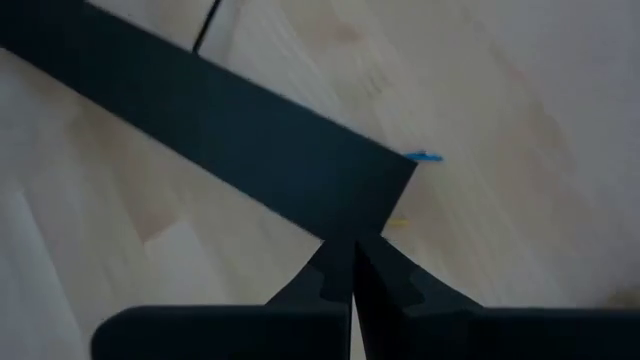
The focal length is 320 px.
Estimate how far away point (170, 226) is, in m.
0.225
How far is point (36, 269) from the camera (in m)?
0.262
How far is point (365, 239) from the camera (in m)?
0.090
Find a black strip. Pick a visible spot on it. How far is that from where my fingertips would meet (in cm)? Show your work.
Where the fingertips would meet: pixel (352, 236), depth ≈ 10.9 cm
Black strip: pixel (314, 170), depth ≈ 19.5 cm
Forward = object depth - fingertip depth = 19.5 - 10.9 = 8.6 cm
Right of the fingertips ≈ -1.5 cm
Down from the fingertips ≈ -2.5 cm
Distance = √(forward² + right² + down²) = √(8.6² + (-1.5)² + (-2.5)²) = 9.1 cm
